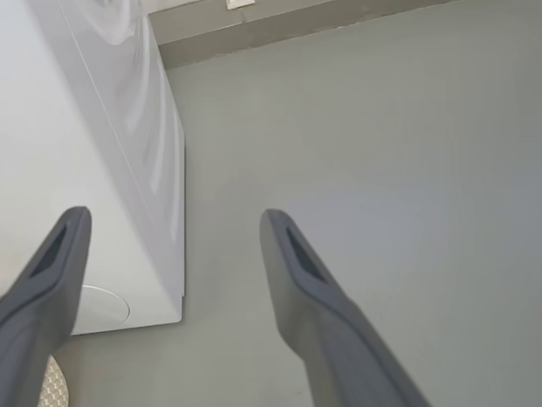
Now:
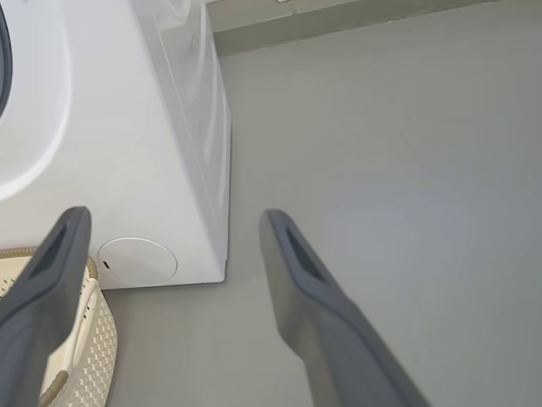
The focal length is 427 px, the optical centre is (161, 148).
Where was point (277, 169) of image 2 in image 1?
[232, 190]
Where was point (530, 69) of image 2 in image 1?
[478, 73]
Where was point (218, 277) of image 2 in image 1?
[175, 316]
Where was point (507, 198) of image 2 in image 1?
[464, 214]
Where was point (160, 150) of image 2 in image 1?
[93, 195]
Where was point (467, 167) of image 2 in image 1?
[422, 181]
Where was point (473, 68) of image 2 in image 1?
[422, 74]
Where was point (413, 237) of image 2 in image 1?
[372, 262]
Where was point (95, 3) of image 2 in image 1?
[0, 38]
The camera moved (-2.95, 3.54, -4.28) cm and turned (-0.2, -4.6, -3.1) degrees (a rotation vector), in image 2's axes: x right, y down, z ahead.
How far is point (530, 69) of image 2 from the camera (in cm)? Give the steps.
Same point in image 1: (478, 73)
Lens distortion: too large to triangulate
Estimated depth ≈ 70.3 cm
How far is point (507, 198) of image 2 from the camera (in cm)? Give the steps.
Same point in image 1: (464, 214)
Lens distortion: too large to triangulate
Estimated depth ≈ 51.3 cm
